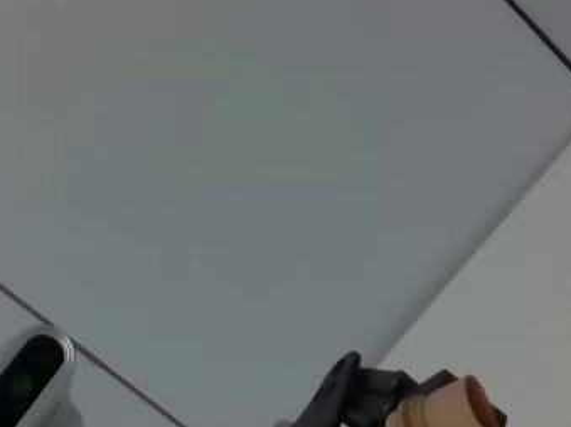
**nearer the camera? point (561, 360) or point (317, 273)**
Should be point (561, 360).

**What distance separates point (330, 34) from the camera, in cm?**
The camera is 74.6 centimeters from point (330, 34).

**If I drew a straight line from point (317, 273) to point (9, 247), how long would it be, in cm?**
Roughly 23.0 centimeters in a straight line.

